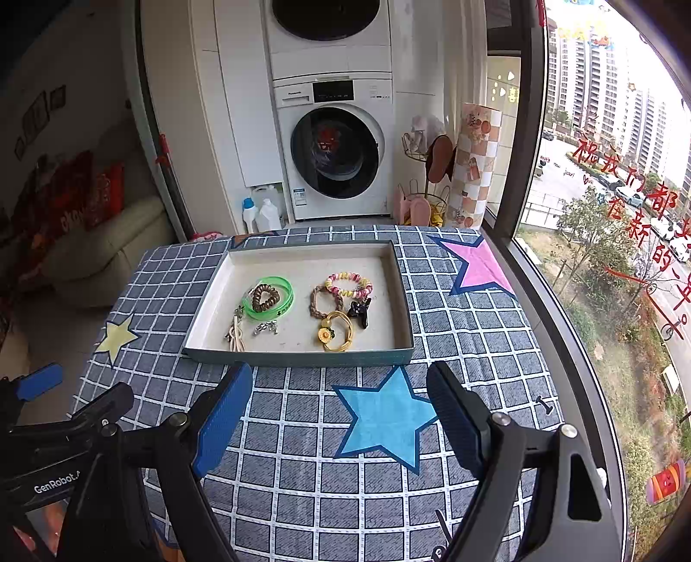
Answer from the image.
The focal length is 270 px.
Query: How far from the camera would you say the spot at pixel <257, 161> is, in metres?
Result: It's 1.305 m away.
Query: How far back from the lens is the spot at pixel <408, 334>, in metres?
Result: Roughly 0.308 m from the viewpoint.
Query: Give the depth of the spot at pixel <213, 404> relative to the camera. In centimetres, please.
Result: That's 8.3 cm.
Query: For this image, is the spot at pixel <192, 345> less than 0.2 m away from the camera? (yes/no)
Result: No.
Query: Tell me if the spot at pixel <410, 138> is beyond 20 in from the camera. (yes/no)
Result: Yes.
